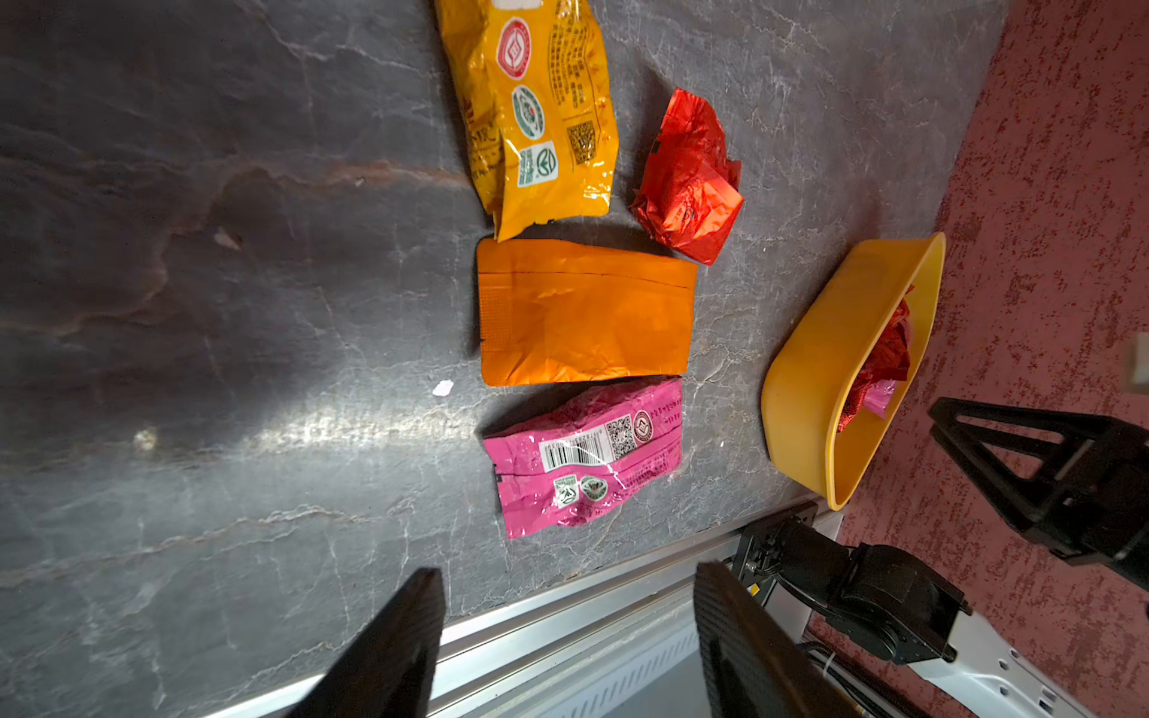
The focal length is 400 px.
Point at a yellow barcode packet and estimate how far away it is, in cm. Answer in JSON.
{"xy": [524, 48], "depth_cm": 12.5}
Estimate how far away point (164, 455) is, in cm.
11.4
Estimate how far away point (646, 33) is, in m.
0.18
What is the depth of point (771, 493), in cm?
43.8
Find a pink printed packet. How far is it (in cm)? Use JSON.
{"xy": [576, 459], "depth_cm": 18.8}
